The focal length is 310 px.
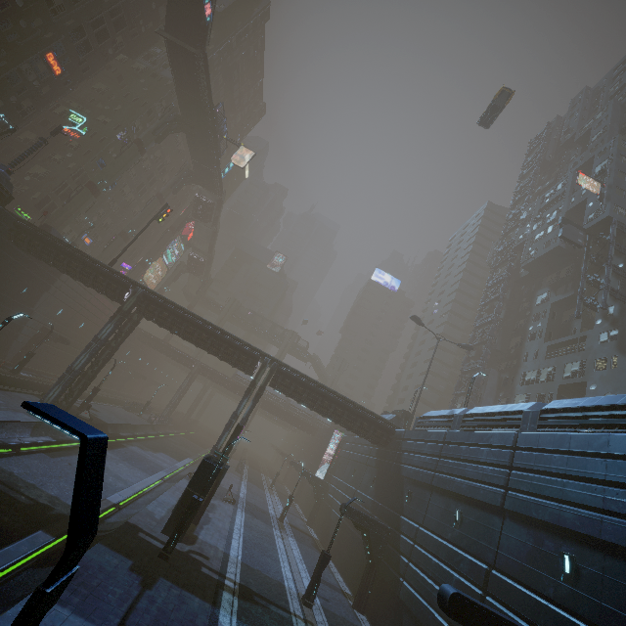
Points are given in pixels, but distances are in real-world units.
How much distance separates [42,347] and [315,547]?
39495mm

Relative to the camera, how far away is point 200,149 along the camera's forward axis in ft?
163

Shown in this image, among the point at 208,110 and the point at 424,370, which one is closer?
the point at 208,110

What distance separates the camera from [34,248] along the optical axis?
28391 mm

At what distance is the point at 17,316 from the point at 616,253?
53462 mm

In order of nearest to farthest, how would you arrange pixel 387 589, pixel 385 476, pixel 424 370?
pixel 387 589
pixel 385 476
pixel 424 370

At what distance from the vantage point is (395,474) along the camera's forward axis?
24.5 metres

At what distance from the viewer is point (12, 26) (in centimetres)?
3041

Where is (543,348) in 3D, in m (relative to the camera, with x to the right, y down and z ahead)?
(27.32, 4.23, 37.12)

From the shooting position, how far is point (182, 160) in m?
64.6

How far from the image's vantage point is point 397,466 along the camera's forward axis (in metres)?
24.6

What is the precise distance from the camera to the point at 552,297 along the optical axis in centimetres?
4025

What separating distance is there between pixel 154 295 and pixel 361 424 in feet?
71.9

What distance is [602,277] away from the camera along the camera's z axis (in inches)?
1357

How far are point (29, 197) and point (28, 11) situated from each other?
62.4ft

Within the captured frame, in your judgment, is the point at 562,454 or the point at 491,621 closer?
the point at 491,621

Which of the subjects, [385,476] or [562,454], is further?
[385,476]

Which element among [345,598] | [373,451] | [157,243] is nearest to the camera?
[345,598]

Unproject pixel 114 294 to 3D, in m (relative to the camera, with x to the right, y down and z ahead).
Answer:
(-17.79, -1.63, 28.11)

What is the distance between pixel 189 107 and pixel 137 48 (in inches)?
425

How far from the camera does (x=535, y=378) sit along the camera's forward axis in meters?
36.1

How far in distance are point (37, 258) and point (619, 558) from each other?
45899 mm

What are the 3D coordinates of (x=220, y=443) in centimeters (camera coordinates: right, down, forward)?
(-759, 1072, 2570)
